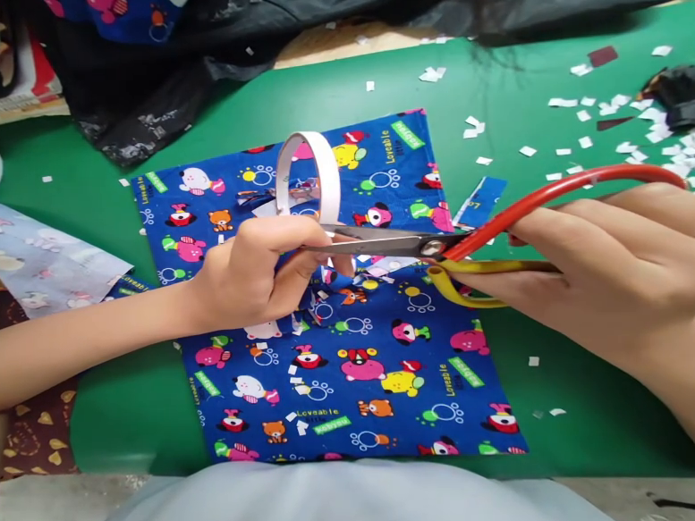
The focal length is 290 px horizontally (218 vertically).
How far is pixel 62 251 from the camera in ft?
0.515

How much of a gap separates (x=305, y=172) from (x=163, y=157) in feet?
0.369

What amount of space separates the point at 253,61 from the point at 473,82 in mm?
150

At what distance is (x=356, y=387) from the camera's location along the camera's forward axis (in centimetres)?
21.7

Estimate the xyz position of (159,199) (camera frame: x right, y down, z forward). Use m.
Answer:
(-0.139, -0.062, 0.184)

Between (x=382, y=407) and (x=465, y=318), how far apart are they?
99 mm

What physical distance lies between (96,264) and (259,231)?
17.0 centimetres

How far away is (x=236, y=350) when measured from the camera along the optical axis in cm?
20.1

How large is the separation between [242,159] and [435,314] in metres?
0.195

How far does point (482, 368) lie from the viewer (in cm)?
22.7

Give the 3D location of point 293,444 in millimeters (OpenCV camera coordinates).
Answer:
(-39, 178, 208)

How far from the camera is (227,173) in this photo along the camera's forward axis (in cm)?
18.9

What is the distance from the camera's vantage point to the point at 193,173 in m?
0.185

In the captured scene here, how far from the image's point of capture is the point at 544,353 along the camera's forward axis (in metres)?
0.250

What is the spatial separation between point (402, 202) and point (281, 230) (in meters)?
0.126

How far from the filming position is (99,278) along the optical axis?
6.79 inches

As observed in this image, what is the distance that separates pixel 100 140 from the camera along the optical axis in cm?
17.7

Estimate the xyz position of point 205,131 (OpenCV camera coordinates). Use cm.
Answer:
(-10.3, -12.9, 19.0)
